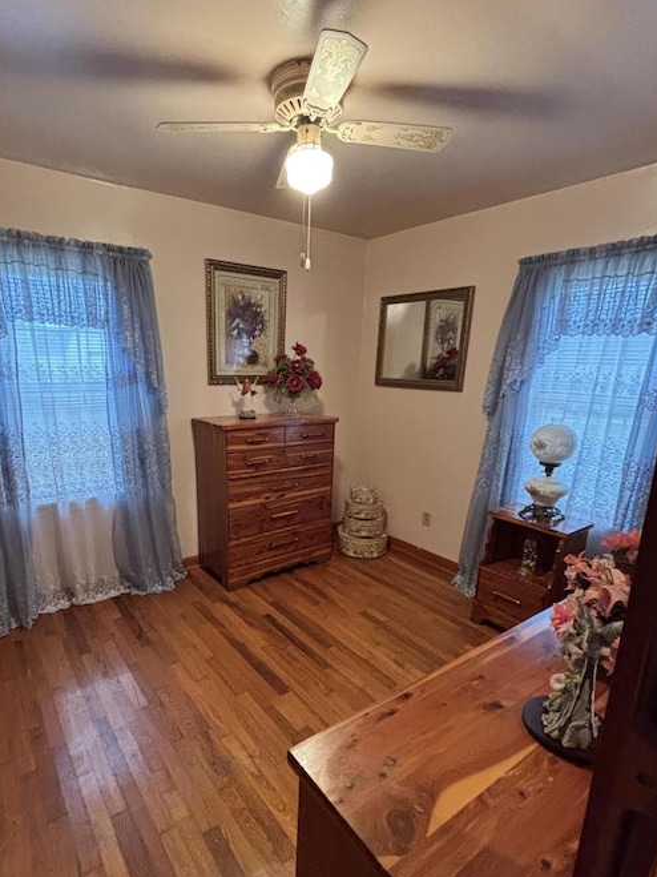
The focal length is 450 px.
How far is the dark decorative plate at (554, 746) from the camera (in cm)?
89.4
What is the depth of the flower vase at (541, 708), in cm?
87.7
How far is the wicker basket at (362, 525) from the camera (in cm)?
356.4
